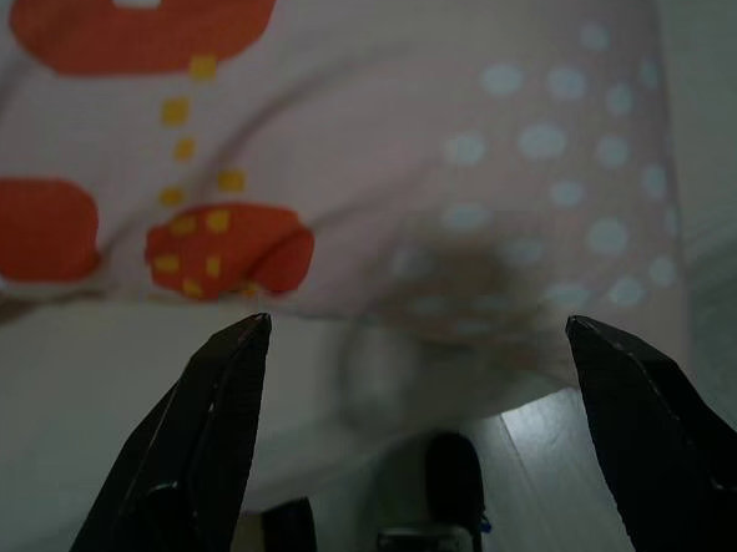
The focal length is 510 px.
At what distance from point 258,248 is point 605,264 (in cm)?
12.7

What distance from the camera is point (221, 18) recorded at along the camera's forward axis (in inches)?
6.90

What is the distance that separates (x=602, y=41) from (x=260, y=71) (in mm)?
127

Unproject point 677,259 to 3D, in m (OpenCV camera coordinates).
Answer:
(0.121, -0.006, 0.195)

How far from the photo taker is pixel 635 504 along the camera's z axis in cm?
8.5

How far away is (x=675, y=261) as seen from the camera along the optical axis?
194mm

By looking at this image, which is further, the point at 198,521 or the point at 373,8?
the point at 373,8

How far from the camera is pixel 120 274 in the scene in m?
0.213

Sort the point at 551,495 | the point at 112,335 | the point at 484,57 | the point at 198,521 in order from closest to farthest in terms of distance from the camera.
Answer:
the point at 198,521, the point at 484,57, the point at 112,335, the point at 551,495

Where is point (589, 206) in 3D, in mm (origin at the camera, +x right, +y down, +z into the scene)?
(78, -25, 176)

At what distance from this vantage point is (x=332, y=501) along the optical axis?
2.228 feet

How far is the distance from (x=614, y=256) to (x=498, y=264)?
43mm

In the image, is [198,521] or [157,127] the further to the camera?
[157,127]

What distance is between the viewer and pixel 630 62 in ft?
0.627

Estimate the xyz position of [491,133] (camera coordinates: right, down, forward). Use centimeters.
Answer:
(4.2, -4.8, 16.7)

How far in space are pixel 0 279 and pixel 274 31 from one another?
0.159 m

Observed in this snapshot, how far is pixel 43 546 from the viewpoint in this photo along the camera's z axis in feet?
0.908

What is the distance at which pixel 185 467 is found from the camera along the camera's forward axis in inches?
2.68

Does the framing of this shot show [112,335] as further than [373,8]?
Yes

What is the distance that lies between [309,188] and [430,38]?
6.6 cm

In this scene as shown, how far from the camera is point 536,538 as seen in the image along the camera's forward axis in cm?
62.2

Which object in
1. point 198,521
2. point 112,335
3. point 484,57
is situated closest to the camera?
point 198,521

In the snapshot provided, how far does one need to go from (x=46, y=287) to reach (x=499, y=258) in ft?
0.632
